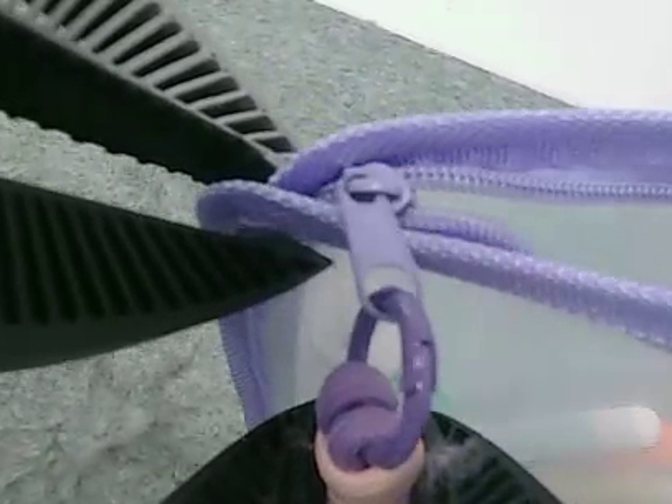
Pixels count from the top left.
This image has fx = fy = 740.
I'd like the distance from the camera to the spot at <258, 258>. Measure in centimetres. The depth is 11.8 centimetres.
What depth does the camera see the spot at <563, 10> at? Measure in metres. Somewhere near 0.491 metres.
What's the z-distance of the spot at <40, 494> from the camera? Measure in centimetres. It's 28.2 centimetres away.
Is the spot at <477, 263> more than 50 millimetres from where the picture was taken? Yes.
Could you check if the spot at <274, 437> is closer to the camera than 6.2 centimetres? No.
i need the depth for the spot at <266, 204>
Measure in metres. I'd estimate 0.117 metres.
